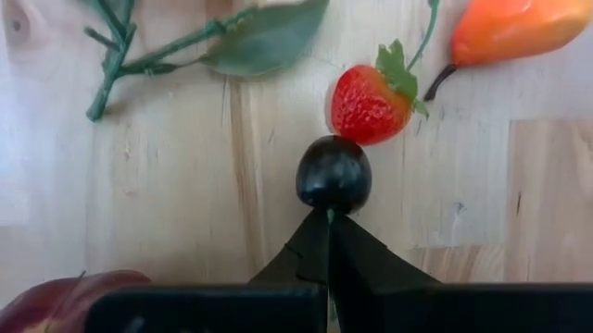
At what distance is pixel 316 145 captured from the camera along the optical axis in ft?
0.32

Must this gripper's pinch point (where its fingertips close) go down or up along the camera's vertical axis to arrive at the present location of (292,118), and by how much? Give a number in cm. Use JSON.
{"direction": "up", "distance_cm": 3.6}

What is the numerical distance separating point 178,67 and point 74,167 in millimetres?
49

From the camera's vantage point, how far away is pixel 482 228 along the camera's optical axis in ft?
0.38

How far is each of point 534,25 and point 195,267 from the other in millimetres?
130

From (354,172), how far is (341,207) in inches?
0.48

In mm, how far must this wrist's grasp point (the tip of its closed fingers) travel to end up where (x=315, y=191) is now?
20

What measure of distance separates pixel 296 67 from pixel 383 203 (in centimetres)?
5.8

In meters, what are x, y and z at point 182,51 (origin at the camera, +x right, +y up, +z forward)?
(-0.039, 0.039, 0.099)

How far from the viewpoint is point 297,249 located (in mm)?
74

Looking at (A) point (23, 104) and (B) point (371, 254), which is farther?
(A) point (23, 104)

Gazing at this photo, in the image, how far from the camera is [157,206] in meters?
0.10

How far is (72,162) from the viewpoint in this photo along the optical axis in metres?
0.10

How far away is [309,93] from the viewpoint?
10.3cm

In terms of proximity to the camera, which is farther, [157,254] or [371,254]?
[157,254]

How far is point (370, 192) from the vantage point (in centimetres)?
10.1

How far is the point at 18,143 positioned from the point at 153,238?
0.05m

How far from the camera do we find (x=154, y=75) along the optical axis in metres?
0.10

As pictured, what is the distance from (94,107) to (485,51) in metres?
0.13

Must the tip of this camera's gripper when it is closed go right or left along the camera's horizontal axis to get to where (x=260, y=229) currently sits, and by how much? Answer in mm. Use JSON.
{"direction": "left", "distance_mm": 24}

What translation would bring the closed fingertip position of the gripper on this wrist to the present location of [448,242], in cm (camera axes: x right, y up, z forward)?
(4.7, -0.9, 0.4)

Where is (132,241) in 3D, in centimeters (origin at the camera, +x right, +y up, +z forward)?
(-5.9, -2.6, 10.5)

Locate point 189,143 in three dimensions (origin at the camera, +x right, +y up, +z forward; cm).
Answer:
(-3.7, 0.9, 10.2)

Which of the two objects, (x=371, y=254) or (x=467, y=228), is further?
(x=467, y=228)

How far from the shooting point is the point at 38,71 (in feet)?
0.32
